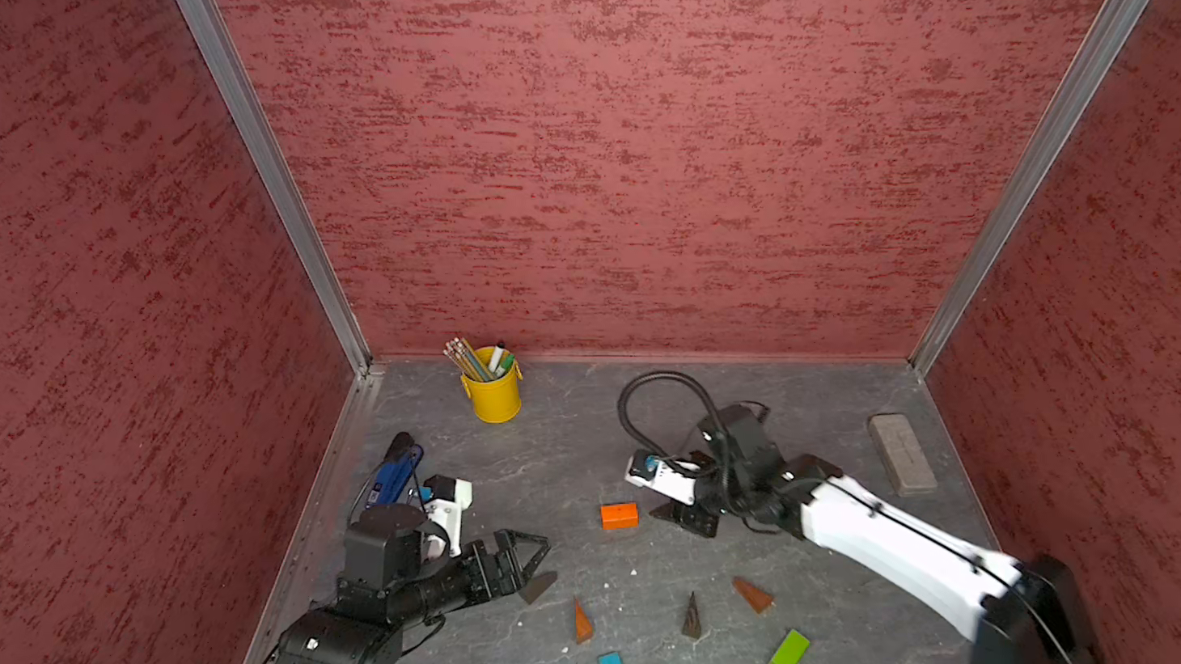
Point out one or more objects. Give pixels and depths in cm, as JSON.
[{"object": "dark wood triangle block", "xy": [692, 628], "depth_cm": 85.6}, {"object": "reddish brown triangle block", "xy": [759, 601], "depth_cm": 89.2}, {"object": "orange brown triangle block", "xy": [584, 628], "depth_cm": 85.4}, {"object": "grey eraser block", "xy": [909, 470], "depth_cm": 103.0}, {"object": "yellow pencil cup", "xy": [497, 399], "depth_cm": 109.4}, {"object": "pencils in cup", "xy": [457, 349], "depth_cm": 100.4}]
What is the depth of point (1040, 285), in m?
0.93
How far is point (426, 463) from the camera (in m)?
1.07
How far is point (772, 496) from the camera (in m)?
0.58
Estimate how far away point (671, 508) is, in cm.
75.4
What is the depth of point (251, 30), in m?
0.79
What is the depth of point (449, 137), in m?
0.89
